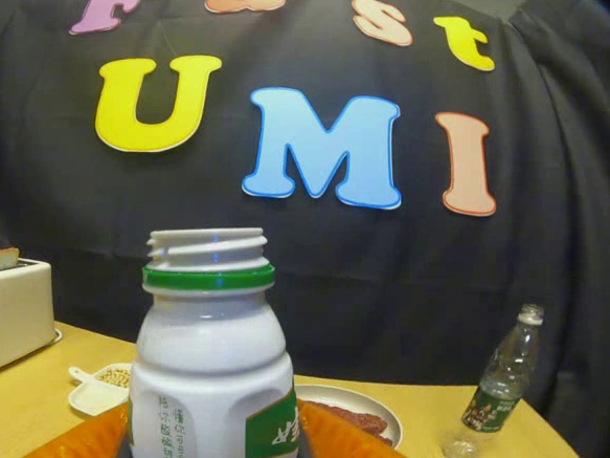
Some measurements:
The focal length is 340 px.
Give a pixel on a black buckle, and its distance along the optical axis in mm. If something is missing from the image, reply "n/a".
n/a
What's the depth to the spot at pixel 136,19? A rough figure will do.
719 mm, roughly.
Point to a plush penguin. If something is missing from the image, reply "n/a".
n/a
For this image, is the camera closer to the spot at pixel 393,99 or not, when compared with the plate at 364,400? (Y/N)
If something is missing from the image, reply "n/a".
N
